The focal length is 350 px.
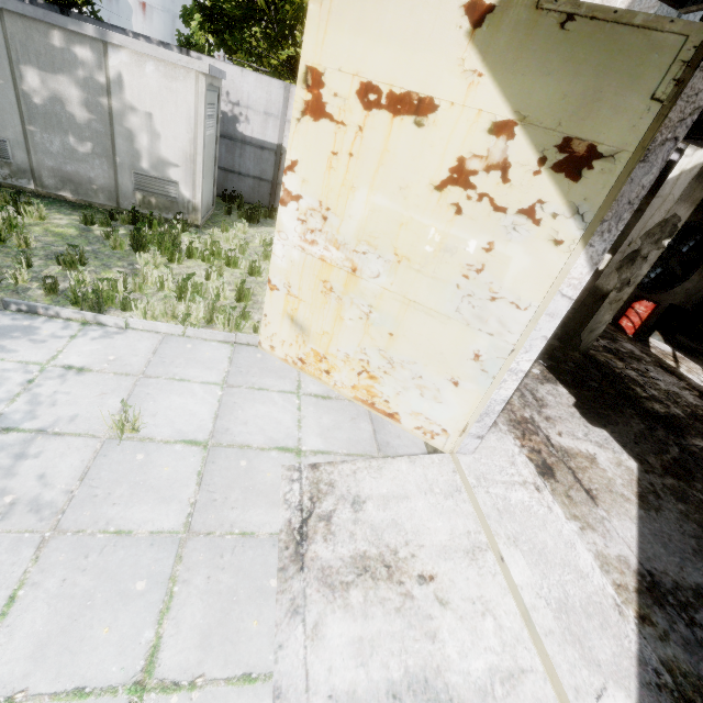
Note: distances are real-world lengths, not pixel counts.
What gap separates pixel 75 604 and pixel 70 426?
1.77m

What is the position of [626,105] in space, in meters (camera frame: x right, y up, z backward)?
(1.84, 1.65, -2.36)

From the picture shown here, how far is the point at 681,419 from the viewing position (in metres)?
6.52

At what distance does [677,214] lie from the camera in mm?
6309

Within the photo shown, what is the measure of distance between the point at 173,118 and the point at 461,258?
7989 millimetres

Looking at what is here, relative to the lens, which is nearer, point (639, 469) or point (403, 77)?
point (403, 77)

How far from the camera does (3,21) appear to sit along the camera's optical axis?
6609mm

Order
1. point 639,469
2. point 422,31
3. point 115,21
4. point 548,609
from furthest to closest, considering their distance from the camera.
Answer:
1. point 115,21
2. point 639,469
3. point 548,609
4. point 422,31

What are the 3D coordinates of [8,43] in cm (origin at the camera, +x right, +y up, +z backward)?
(-662, 594, -678)

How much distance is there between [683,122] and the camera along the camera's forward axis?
240cm

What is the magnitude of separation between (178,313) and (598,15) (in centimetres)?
584

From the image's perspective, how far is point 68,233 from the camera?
7043 mm

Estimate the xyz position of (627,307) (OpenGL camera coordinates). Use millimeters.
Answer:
(7927, 1277, -10086)

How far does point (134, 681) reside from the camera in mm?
2252

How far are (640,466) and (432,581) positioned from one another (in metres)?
3.92

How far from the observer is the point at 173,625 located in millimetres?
2527

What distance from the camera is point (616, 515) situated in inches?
158

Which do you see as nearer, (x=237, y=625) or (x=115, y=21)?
(x=237, y=625)

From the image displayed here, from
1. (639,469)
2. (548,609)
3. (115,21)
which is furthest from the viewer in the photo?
(115,21)

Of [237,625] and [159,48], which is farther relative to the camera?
[159,48]

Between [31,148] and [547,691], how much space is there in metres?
12.1

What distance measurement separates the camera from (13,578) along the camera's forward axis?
2.51 meters

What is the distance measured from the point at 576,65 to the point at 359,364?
309cm
